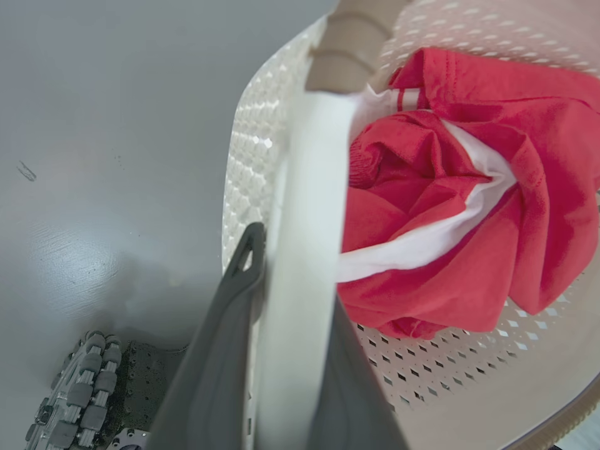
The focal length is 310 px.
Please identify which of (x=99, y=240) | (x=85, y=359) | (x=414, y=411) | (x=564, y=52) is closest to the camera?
(x=564, y=52)

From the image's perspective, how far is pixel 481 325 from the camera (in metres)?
0.185

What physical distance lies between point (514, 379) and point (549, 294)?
7.9 centimetres

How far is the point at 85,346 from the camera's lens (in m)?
0.318

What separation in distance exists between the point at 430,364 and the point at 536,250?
11.3 centimetres

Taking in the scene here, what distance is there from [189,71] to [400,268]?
0.309 m

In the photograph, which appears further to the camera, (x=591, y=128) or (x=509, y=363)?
(x=509, y=363)

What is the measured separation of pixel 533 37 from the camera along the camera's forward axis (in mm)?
164

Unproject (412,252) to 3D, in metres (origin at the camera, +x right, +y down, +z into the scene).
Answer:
(0.060, 0.014, 0.173)

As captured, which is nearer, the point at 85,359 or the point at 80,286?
the point at 85,359

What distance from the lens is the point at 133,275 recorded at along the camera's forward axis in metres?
0.381

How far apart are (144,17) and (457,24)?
306 mm

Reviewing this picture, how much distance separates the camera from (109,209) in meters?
0.343

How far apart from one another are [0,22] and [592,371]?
583 millimetres

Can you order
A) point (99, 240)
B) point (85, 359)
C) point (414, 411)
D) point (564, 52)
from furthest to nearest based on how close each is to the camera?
point (99, 240) → point (85, 359) → point (414, 411) → point (564, 52)

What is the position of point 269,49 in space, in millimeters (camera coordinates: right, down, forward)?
(-37, -212, 357)

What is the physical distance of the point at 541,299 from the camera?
0.199 metres

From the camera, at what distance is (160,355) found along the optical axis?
39.1 cm

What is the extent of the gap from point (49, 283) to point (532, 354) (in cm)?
48.3

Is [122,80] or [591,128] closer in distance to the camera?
[591,128]

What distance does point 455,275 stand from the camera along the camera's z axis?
0.171 m

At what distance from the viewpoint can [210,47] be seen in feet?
1.090

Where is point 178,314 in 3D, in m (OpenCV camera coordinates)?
(-0.172, 0.128, 0.422)
